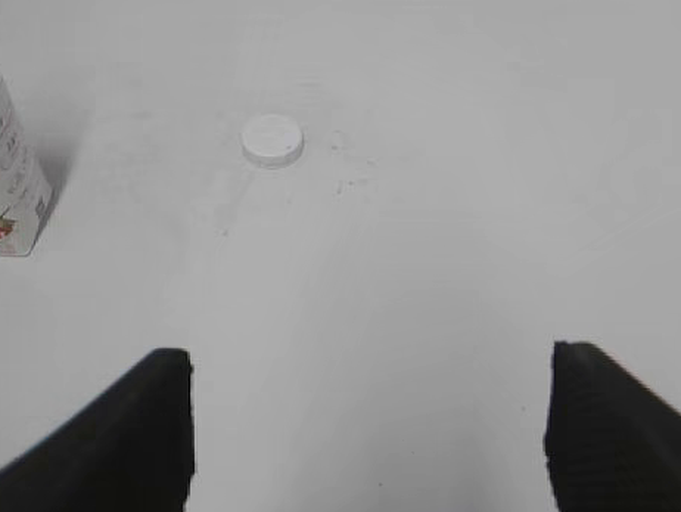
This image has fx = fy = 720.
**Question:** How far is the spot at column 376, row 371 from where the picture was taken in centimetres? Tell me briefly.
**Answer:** Roughly 38.1 centimeters.

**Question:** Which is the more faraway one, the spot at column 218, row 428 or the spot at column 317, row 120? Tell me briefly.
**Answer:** The spot at column 317, row 120, by depth.

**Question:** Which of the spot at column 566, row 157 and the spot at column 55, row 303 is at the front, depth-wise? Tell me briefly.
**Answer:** Should be the spot at column 55, row 303.

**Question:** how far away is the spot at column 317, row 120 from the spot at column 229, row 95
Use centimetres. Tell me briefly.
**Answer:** 6.5 centimeters or so.

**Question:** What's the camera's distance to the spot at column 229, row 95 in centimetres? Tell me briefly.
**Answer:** The spot at column 229, row 95 sits about 50.3 centimeters away.

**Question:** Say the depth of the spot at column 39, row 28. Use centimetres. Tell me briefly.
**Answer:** Close to 53.9 centimeters.

